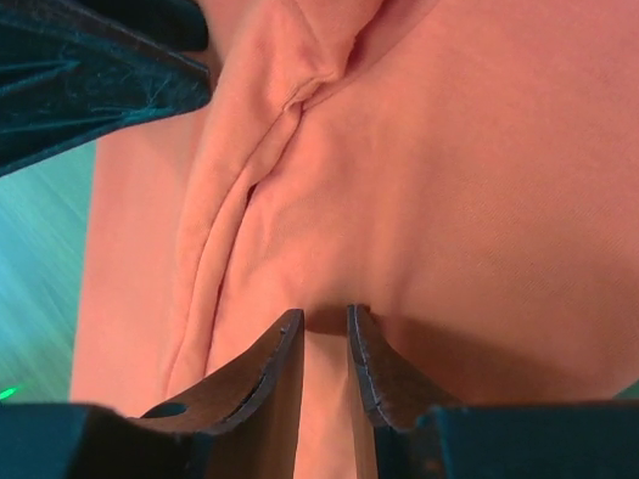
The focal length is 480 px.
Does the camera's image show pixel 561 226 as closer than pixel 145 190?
Yes

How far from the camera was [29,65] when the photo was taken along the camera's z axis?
4.83 inches

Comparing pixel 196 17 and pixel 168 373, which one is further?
pixel 168 373

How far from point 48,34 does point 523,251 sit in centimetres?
12.2

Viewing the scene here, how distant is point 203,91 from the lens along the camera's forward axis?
0.496ft

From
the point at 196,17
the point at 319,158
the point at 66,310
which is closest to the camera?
the point at 319,158

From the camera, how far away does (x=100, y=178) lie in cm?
21.5

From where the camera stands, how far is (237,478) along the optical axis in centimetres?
5.6

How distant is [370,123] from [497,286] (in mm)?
51

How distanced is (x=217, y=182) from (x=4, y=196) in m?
0.20

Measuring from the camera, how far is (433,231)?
0.389ft

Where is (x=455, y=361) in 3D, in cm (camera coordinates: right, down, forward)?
(3.6, 3.2, 12.4)

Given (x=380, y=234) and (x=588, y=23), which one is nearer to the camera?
(x=588, y=23)

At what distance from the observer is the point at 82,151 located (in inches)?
8.69

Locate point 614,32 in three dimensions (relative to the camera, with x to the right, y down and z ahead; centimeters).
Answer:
(5.4, -3.8, 8.7)

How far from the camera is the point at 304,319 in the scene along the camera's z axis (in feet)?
0.49

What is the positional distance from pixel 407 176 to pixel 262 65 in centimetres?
5.0

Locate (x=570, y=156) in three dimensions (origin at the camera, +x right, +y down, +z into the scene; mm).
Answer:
(51, -17, 95)

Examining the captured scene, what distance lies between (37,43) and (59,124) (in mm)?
28

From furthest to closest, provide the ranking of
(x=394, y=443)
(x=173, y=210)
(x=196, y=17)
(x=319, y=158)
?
(x=173, y=210) > (x=196, y=17) > (x=319, y=158) > (x=394, y=443)

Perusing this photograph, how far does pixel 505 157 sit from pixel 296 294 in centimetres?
7.8

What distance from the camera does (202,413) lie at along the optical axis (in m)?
0.07

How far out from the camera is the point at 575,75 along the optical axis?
0.301 ft
